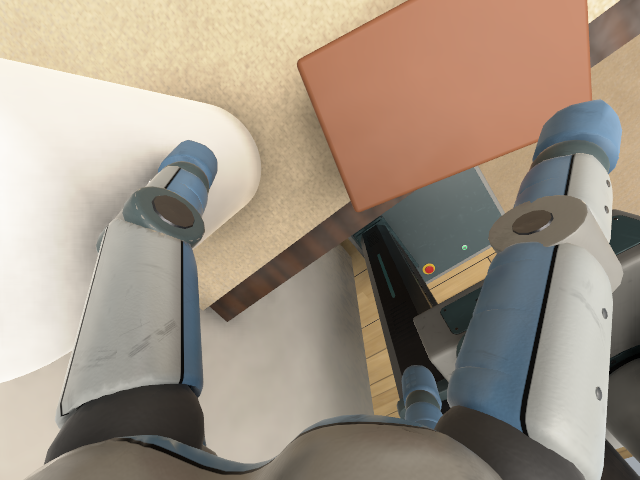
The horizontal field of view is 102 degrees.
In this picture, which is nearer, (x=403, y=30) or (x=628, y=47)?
(x=403, y=30)

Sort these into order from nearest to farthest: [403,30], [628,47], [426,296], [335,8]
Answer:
1. [403,30]
2. [335,8]
3. [426,296]
4. [628,47]

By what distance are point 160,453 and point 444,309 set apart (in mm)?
383

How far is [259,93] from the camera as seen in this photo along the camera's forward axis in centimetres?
26.0

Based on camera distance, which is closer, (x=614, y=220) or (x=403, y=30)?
(x=403, y=30)

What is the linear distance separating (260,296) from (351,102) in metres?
0.277

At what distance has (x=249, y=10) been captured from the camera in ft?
0.770

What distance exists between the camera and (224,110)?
0.860ft

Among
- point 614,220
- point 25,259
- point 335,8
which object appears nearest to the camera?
point 25,259

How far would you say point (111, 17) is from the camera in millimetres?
241

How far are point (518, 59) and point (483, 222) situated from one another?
2.987 feet

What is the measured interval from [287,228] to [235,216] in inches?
2.49

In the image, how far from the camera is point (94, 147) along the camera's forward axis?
0.093 m

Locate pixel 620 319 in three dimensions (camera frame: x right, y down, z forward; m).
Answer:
(0.326, 0.086, 0.282)

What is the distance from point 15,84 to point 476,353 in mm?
150

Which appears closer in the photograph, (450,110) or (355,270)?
(450,110)

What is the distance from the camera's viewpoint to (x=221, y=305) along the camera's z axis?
1.244 ft

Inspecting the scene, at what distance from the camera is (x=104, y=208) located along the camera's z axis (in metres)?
0.091

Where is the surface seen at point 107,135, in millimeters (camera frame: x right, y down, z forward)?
(-82, -41, 101)

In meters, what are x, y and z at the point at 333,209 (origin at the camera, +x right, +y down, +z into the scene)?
(0.016, -0.035, 0.302)

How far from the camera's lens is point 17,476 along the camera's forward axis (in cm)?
16.9

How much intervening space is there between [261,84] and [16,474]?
34.6cm

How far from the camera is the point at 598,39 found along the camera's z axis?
9.53 inches
